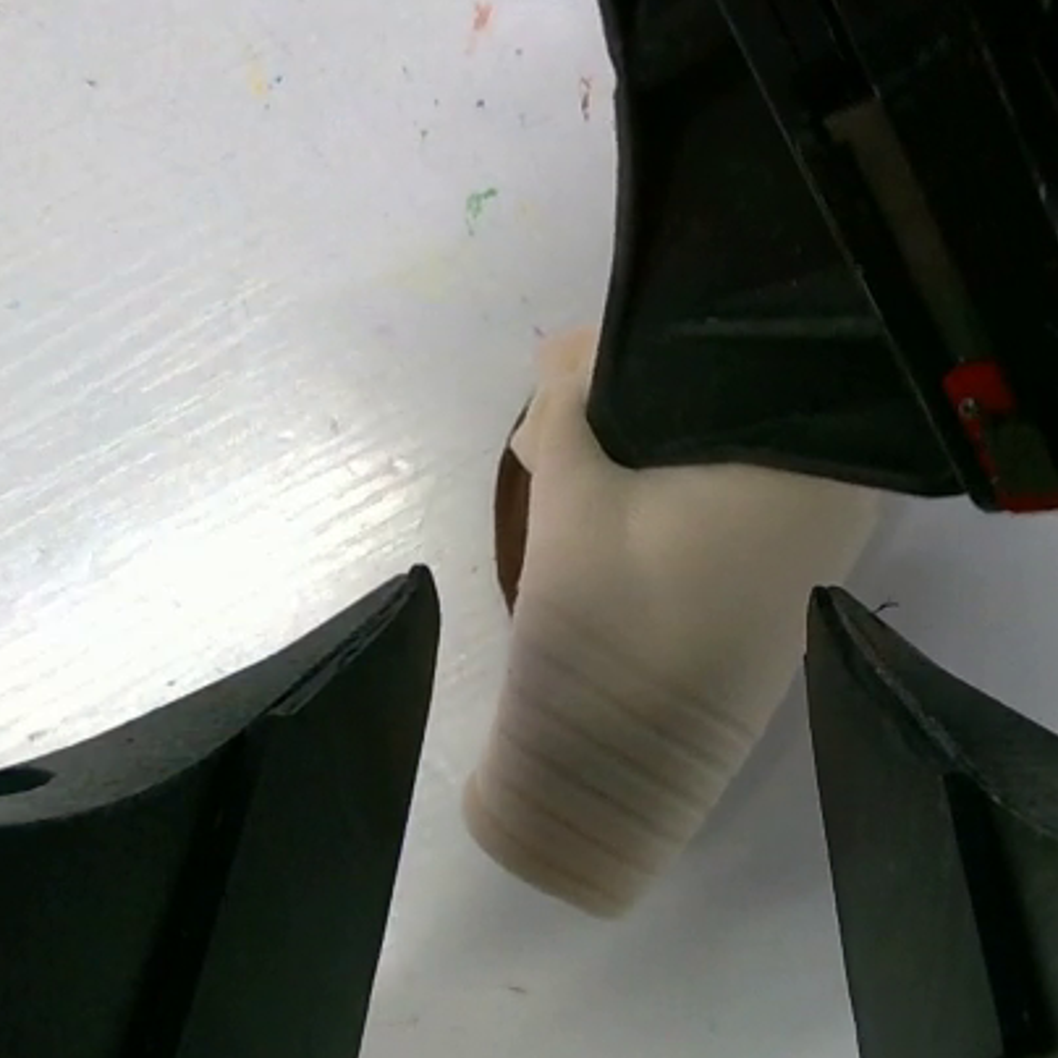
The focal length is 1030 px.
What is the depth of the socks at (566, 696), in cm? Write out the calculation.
Real size ~ 6.8 cm
Edges: (484, 847), (692, 468)
Apparent size = sqrt((692 - 484)**2 + (847 - 468)**2) = 432 px
Depth = focal length * real size / apparent size = 1030 * 6.8 / 432 = 16.2 cm
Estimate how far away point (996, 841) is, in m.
0.07
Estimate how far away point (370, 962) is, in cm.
11.9
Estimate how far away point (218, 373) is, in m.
0.20
